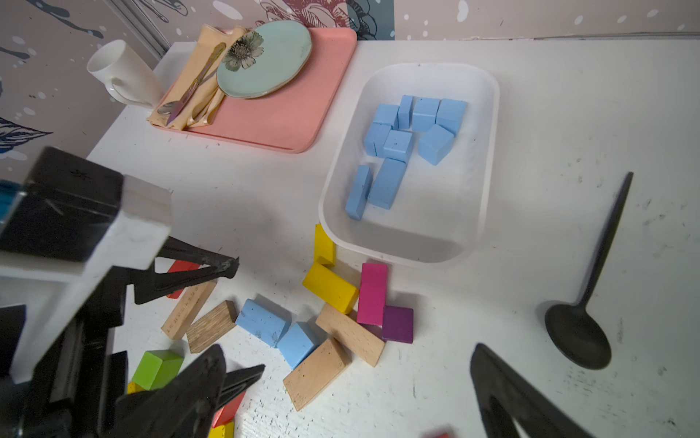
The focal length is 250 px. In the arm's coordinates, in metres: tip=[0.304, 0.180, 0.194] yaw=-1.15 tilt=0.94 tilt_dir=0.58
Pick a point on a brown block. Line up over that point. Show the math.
Brown block: at (312, 376)
Going straight down, the gripper lands at: (385, 350)
Gap right in the image ≈ -0.070 m
Gap up in the image ≈ -0.022 m
Image right, in the arm's axes = (cos(yaw), sin(yaw)) = (cos(-1.15), sin(-1.15)) = (0.408, -0.913)
Image up, in the arm's axes = (-sin(yaw), cos(yaw)) = (0.913, 0.408)
Move = gap right · image right + gap up · image up = -0.070 · (0.408, -0.913) + (-0.022) · (0.913, 0.408) = (-0.049, 0.055) m
Goal = tip + move = (0.304, 0.180) + (-0.049, 0.055) = (0.255, 0.235) m
Length of the move = √((-0.049)² + 0.055²) = 0.074 m
Lined up already (within 0.02 m)? 0.074 ≥ 0.02, so no
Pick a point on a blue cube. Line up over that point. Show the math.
Blue cube: at (438, 139)
Going straight down, the gripper lands at: (385, 350)
Gap right in the image ≈ 0.080 m
Gap up in the image ≈ 0.218 m
Image right, in the arm's axes = (cos(yaw), sin(yaw)) = (cos(-1.15), sin(-1.15)) = (0.408, -0.913)
Image up, in the arm's axes = (-sin(yaw), cos(yaw)) = (0.913, 0.408)
Move = gap right · image right + gap up · image up = 0.080 · (0.408, -0.913) + 0.218 · (0.913, 0.408) = (0.232, 0.016) m
Goal = tip + move = (0.304, 0.180) + (0.232, 0.016) = (0.536, 0.196) m
Length of the move = √(0.232² + 0.016²) = 0.233 m
Lined up already (within 0.02 m)? 0.233 ≥ 0.02, so no
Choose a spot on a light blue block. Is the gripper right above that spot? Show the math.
Light blue block: at (256, 320)
Going straight down, the gripper lands at: (385, 350)
Gap right in the image ≈ -0.147 m
Gap up in the image ≈ 0.026 m
Image right, in the arm's axes = (cos(yaw), sin(yaw)) = (cos(-1.15), sin(-1.15)) = (0.408, -0.913)
Image up, in the arm's axes = (-sin(yaw), cos(yaw)) = (0.913, 0.408)
Move = gap right · image right + gap up · image up = -0.147 · (0.408, -0.913) + 0.026 · (0.913, 0.408) = (-0.036, 0.145) m
Goal = tip + move = (0.304, 0.180) + (-0.036, 0.145) = (0.268, 0.325) m
Length of the move = √((-0.036)² + 0.145²) = 0.149 m
Lined up (within 0.02 m)? 0.149 ≥ 0.02, so no
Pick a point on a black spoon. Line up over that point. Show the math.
Black spoon: at (577, 335)
Going straight down, the gripper lands at: (385, 350)
Gap right in the image ≈ 0.169 m
Gap up in the image ≈ 0.012 m
Image right, in the arm's axes = (cos(yaw), sin(yaw)) = (cos(-1.15), sin(-1.15)) = (0.408, -0.913)
Image up, in the arm's axes = (-sin(yaw), cos(yaw)) = (0.913, 0.408)
Move = gap right · image right + gap up · image up = 0.169 · (0.408, -0.913) + 0.012 · (0.913, 0.408) = (0.080, -0.149) m
Goal = tip + move = (0.304, 0.180) + (0.080, -0.149) = (0.384, 0.031) m
Length of the move = √(0.080² + (-0.149)²) = 0.169 m
Lined up already (within 0.02 m)? 0.169 ≥ 0.02, so no
